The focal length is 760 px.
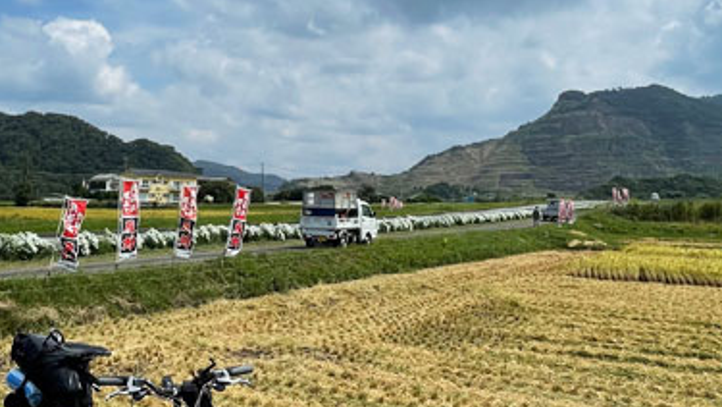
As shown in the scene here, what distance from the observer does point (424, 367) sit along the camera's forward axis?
39.3ft

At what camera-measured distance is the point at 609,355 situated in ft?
44.0

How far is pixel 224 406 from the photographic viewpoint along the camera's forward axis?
29.6 ft

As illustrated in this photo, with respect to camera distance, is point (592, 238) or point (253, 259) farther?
point (592, 238)

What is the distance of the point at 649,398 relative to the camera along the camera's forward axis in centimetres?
1047

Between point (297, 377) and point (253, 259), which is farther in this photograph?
point (253, 259)

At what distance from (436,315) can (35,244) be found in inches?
535

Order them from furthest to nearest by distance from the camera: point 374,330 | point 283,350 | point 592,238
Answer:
1. point 592,238
2. point 374,330
3. point 283,350

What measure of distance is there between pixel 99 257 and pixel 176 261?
14.7 feet

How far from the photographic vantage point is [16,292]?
14699 mm

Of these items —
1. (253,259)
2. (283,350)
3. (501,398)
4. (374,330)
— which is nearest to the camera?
(501,398)

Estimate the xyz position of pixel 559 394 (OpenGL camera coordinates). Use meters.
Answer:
(2.56, -2.54, -10.55)

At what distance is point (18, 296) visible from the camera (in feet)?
47.6

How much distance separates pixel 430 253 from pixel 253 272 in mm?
11718

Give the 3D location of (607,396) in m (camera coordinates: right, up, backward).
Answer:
(3.14, -2.53, -10.47)

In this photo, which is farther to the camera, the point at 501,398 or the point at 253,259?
the point at 253,259

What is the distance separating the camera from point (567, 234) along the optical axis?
160 feet

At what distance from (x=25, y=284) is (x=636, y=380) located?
1156 centimetres

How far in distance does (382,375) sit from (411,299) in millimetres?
9133

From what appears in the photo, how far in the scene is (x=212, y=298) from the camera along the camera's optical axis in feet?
62.1

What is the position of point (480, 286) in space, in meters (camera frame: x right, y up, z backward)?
(3.48, -2.54, -23.84)

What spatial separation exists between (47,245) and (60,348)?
2278 cm

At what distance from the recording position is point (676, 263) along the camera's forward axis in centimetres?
2921
